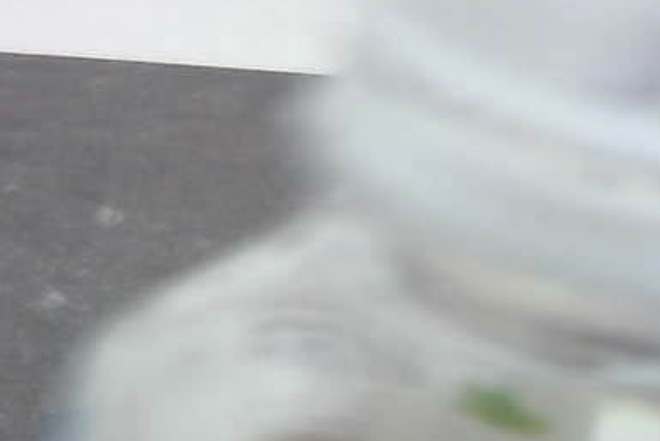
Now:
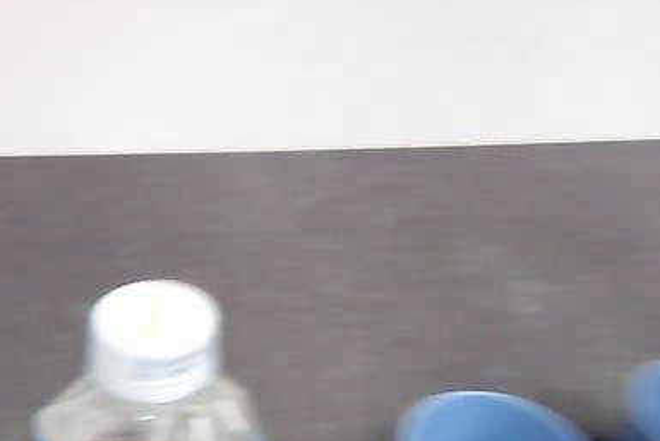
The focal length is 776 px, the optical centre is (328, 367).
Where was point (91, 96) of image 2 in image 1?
out of view
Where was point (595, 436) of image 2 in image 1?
out of view
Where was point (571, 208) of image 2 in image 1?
out of view
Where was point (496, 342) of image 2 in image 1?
out of view
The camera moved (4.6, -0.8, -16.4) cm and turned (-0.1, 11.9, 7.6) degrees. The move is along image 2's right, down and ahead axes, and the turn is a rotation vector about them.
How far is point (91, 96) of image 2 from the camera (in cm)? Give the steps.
In image 1: out of view, so can't triangulate
Depth by eye ≈ 66.2 cm
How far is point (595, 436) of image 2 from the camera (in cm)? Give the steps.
In image 1: out of view, so can't triangulate
Depth by eye ≈ 51.5 cm
